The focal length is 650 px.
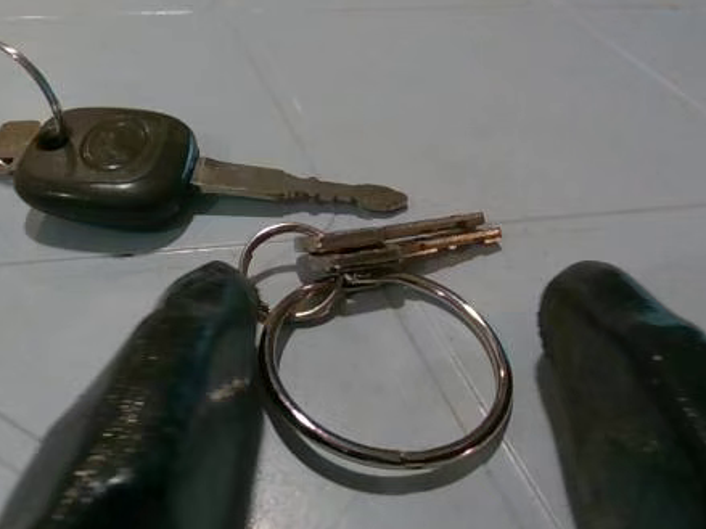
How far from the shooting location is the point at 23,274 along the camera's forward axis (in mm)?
126

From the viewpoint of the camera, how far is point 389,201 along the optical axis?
0.147 metres

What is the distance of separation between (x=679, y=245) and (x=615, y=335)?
82mm

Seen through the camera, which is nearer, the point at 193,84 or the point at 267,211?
the point at 267,211

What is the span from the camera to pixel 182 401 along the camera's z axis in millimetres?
70

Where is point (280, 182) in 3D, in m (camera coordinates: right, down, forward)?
(-0.016, -0.019, 0.148)

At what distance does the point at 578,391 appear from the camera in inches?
3.76

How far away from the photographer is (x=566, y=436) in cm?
10.7

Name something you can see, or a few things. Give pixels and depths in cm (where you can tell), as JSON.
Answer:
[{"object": "large key ring", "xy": [388, 372]}, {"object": "black-headed key", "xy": [108, 166], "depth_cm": 13.4}]

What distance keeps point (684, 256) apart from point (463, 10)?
140 mm

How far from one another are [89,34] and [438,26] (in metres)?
0.117

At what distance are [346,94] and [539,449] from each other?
0.118 m

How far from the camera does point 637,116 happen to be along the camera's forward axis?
0.637 feet

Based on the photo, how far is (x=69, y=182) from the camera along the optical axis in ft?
0.424

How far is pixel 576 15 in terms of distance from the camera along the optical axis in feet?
0.825

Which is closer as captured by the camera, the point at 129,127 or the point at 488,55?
the point at 129,127

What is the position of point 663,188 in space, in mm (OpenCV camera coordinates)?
(78, -19, 166)

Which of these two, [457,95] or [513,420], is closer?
[513,420]
